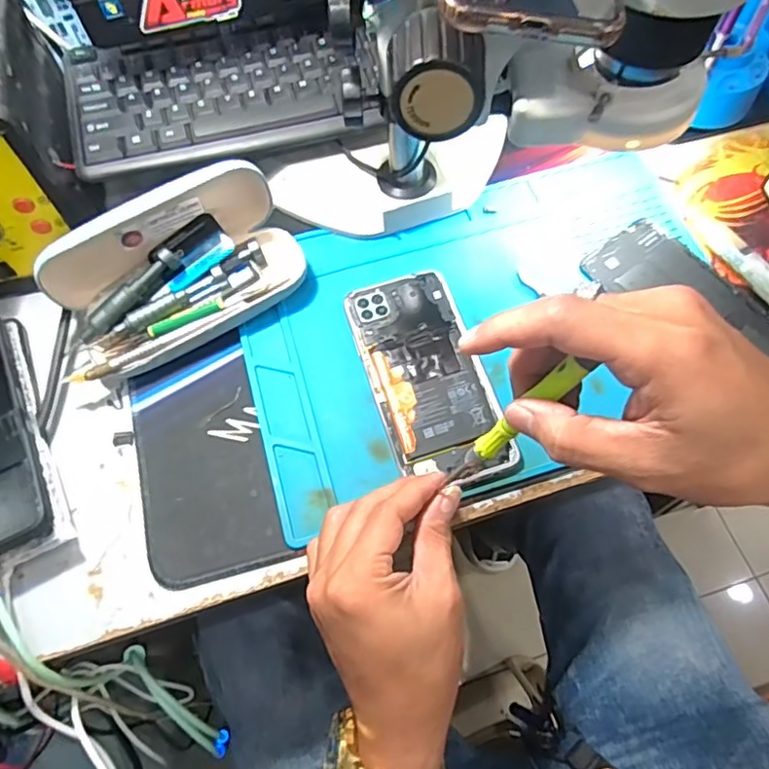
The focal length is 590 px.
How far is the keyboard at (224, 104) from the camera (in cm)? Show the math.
Opposite edges: (69, 117), (341, 86)
Physical size parallel to the image plane ~ 20.9 cm
Size in pixels = sqrt((341 - 69)**2 + (117 - 86)**2) = 274 px
Distance from the camera = focal length * physical size / size in pixels = 590 * 20.9 / 274 = 45.0 cm
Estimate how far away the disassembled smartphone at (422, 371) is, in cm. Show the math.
Opposite edges: (387, 280), (459, 464)
Physical size parallel to the image plane ~ 13.2 cm
Size in pixels = sqrt((459 - 387)**2 + (464 - 280)**2) = 198 px
Distance from the camera = focal length * physical size / size in pixels = 590 * 13.2 / 198 = 39.3 cm
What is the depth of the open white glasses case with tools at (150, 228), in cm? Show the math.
Opposite edges: (69, 371), (304, 253)
Physical size parallel to the image plane ~ 17.9 cm
Size in pixels = sqrt((304 - 69)**2 + (371 - 253)**2) = 263 px
Distance from the camera = focal length * physical size / size in pixels = 590 * 17.9 / 263 = 40.2 cm
